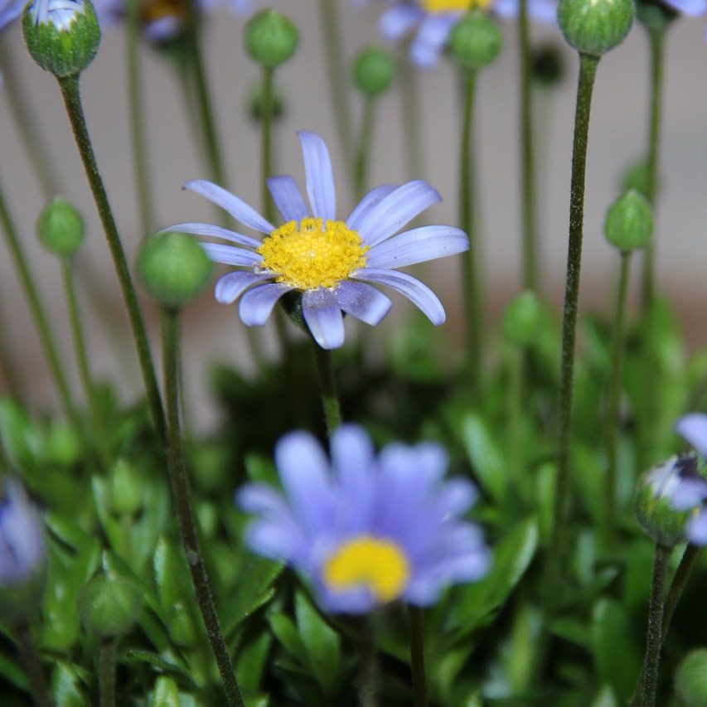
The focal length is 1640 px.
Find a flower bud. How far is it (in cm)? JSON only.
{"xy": [669, 498], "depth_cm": 15.2}
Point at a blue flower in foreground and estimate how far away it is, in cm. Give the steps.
Position in the image: (326, 249)
Edge pixels: (163, 230), (467, 249)
Apparent size = √((467 - 163)² + (249 - 230)²) = 305 px
Physical size ≈ 3.1 cm
Depth = focal length × physical size / apparent size = 1640 × 3.1 / 305 = 16.7 cm
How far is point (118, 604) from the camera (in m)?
0.15
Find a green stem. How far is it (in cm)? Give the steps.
Position in the image: (570, 326)
Edge pixels: (554, 598), (588, 54)
Apparent size = √((588 - 554)² + (598 - 54)²) = 545 px
Physical size ≈ 5.8 cm
Depth = focal length × physical size / apparent size = 1640 × 5.8 / 545 = 17.5 cm
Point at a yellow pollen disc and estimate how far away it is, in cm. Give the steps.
Position in the image: (312, 254)
Edge pixels: (259, 254), (368, 249)
Apparent size = √((368 - 259)² + (254 - 249)²) = 109 px
Physical size ≈ 1.1 cm
Depth = focal length × physical size / apparent size = 1640 × 1.1 / 109 = 16.6 cm
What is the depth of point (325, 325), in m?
0.16
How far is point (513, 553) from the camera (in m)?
0.19
